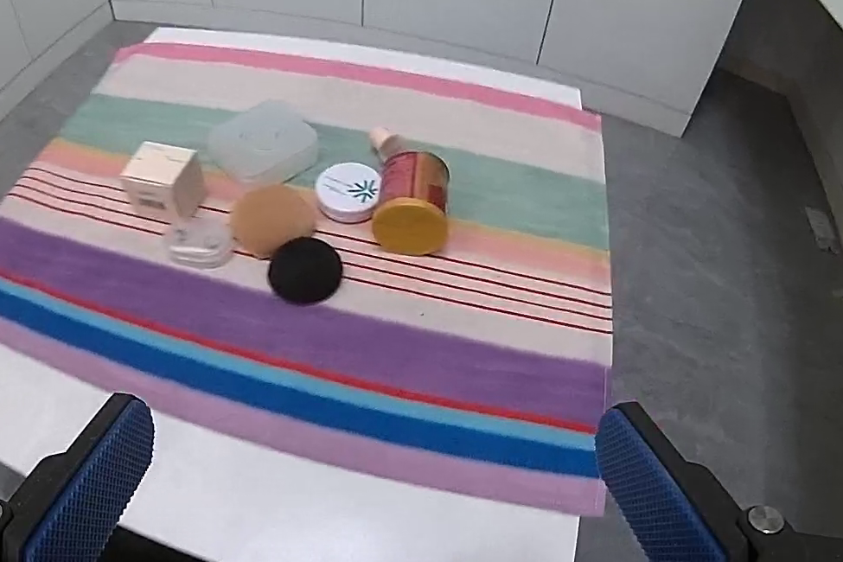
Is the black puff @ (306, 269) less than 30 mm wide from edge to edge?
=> No
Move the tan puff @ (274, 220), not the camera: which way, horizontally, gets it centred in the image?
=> Right
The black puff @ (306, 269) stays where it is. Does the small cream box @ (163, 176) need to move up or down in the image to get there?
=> Down
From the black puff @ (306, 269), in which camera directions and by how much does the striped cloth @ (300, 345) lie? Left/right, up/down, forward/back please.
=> 2 mm left; 52 mm down; 26 mm back
